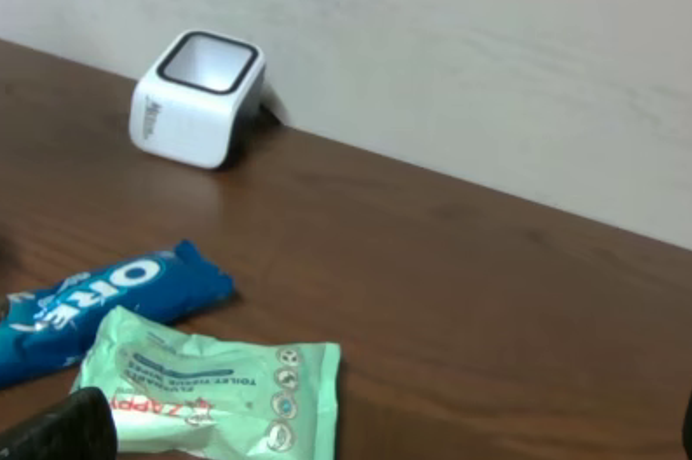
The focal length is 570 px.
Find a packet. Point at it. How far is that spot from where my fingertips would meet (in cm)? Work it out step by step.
Where the fingertips would meet: pixel (389, 435), depth ~ 9.5 cm
Packet: pixel (227, 401), depth ~ 25.8 cm
Forward = object depth - fingertip depth = 25.8 - 9.5 = 16.3 cm
Right of the fingertips ~ -7.4 cm
Down from the fingertips ~ 4.5 cm
Straight-line distance = sqrt(forward**2 + right**2 + down**2) = sqrt(16.3**2 + (-7.4)**2 + 4.5**2) = 18.5 cm
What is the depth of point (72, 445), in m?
0.08
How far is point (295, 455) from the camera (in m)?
0.26
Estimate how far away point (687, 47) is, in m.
0.52
